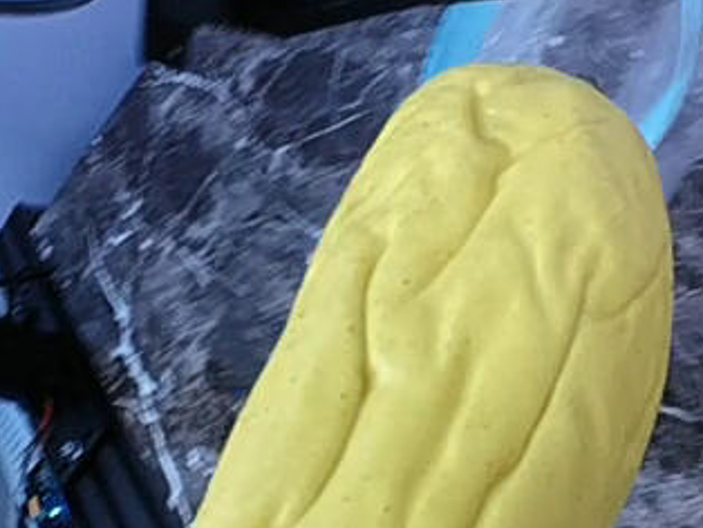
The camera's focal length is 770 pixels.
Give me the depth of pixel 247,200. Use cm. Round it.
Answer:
50 cm or so.
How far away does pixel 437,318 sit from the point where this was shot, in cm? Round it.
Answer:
The camera is 8 cm from pixel 437,318.
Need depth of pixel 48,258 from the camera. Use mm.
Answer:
Close to 637 mm.
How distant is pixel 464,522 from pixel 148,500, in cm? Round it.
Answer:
My estimate is 43 cm.
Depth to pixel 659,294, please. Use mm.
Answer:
That's 88 mm.
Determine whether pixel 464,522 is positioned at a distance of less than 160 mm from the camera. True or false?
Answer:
True
